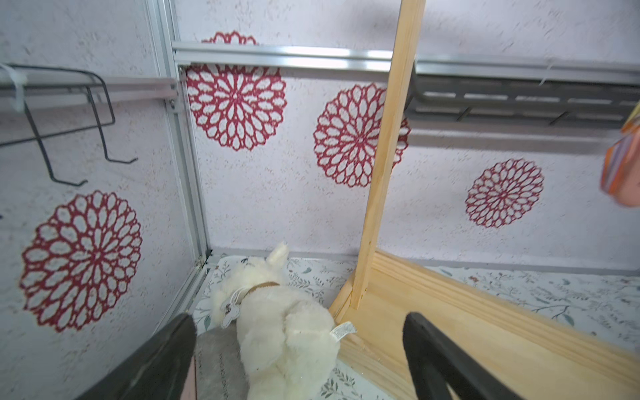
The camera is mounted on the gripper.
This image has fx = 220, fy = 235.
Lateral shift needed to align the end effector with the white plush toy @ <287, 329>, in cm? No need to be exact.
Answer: 2 cm to the left
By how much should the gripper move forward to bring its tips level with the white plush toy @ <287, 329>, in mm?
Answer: Approximately 116 mm
